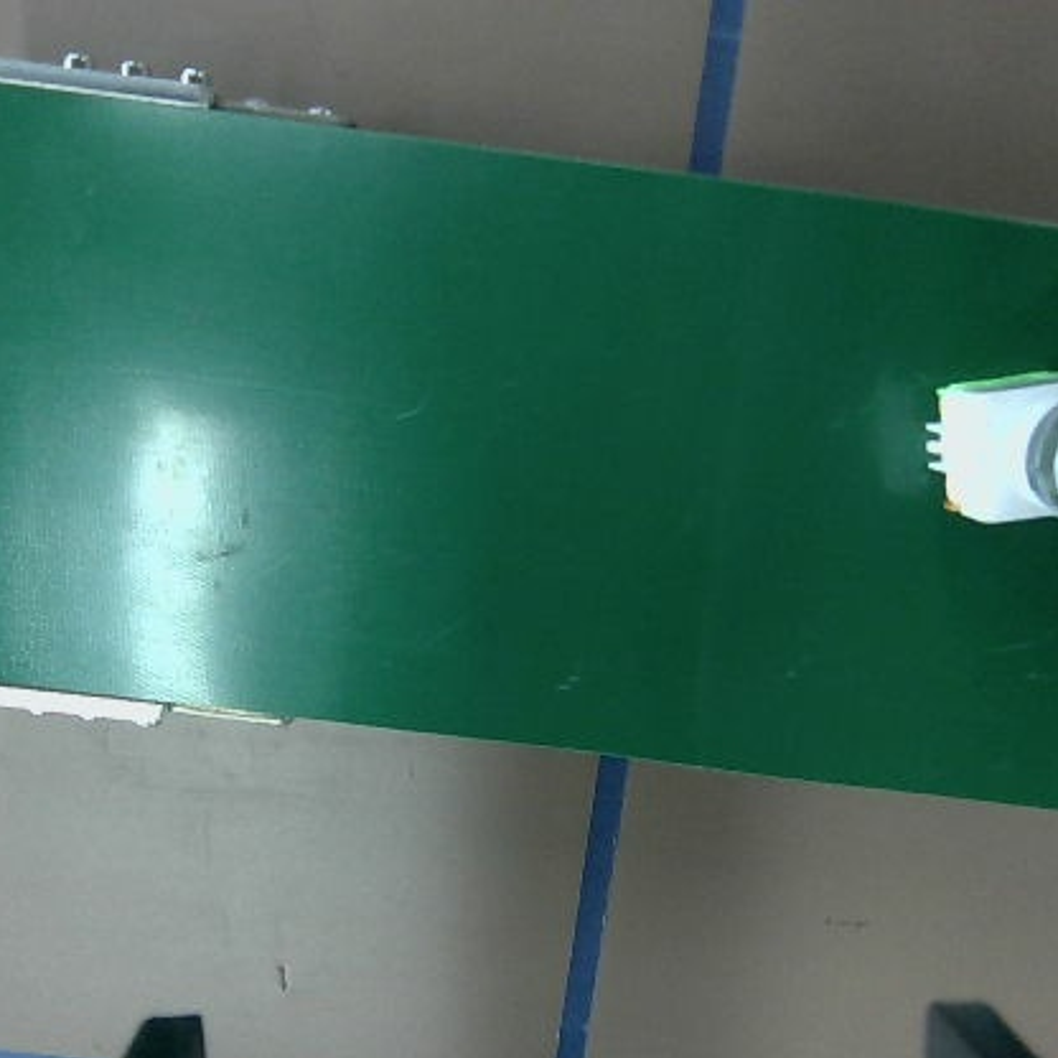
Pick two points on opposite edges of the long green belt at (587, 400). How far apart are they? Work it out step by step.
True span ≈ 14.8 cm
Edges: (548, 743), (615, 169)
Span in the image = √((615 − 548)² + (743 − 169)²) = 578 px
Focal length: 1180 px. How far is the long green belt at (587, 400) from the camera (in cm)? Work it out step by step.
Depth = focal length × true span / span in the image = 1180 × 14.8 / 578 = 30.2 cm
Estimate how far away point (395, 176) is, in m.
0.29
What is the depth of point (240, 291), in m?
0.30
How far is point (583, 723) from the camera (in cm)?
31.7
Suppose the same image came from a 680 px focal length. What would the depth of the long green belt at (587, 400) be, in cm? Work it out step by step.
Depth = focal length × true span / span in the image = 680 × 14.8 / 578 = 17.4 cm
